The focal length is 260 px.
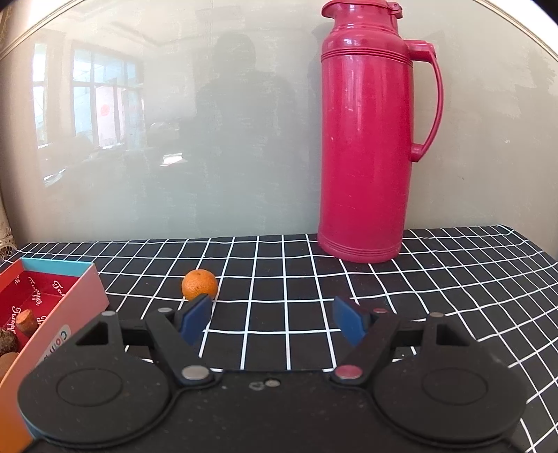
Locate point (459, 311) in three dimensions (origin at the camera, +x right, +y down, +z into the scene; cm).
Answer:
(20.8, 8.4, 22.8)

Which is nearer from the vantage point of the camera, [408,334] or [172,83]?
[408,334]

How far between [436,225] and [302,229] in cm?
27.5

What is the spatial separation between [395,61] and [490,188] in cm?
38.7

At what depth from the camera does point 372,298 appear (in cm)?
26.9

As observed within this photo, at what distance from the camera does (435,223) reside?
44.4cm

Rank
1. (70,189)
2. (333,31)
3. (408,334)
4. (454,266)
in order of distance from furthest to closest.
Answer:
1. (70,189)
2. (454,266)
3. (333,31)
4. (408,334)

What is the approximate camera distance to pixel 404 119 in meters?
0.27

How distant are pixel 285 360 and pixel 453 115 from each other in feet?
1.60

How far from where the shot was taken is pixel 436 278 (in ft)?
0.95

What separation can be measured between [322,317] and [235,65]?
37.6 centimetres

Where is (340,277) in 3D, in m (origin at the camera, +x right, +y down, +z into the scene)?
(0.083, 0.050, 0.309)

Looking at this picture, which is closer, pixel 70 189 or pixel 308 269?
pixel 308 269

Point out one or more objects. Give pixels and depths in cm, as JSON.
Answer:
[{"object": "loose orange", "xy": [200, 285], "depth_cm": 24.7}]

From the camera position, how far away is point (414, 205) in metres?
0.43

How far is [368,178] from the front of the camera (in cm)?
30.1

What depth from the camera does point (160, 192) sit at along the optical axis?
42.4cm

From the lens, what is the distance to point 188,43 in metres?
0.32
